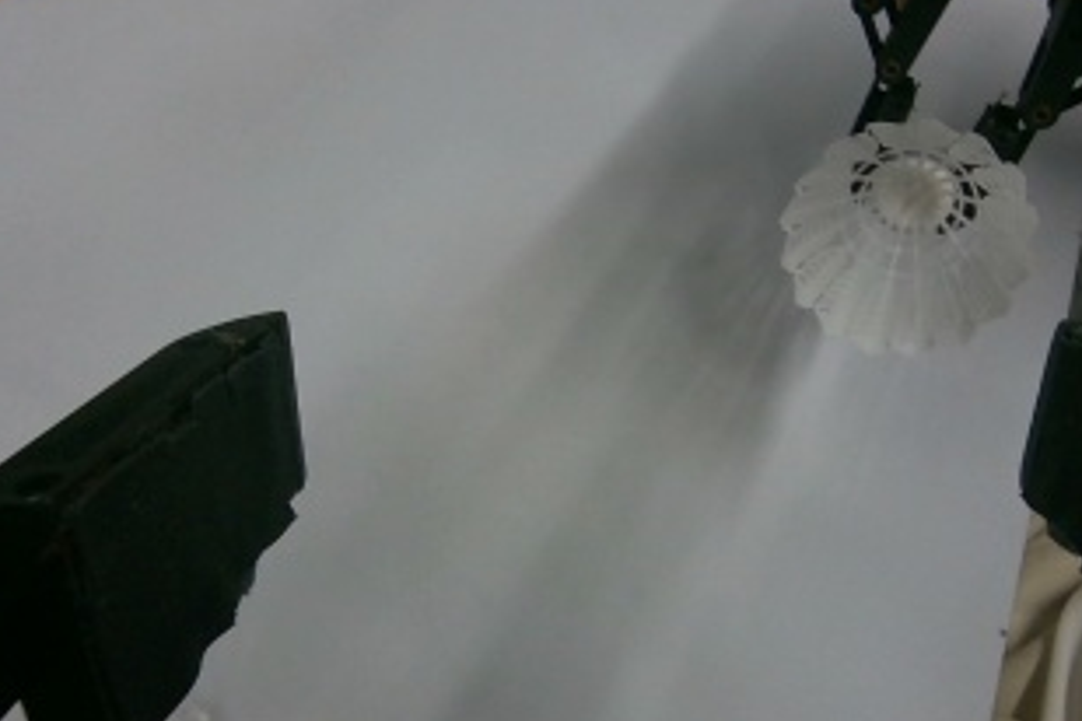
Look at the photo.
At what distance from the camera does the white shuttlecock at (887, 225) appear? About 0.225 m.
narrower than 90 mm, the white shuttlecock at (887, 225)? Yes.
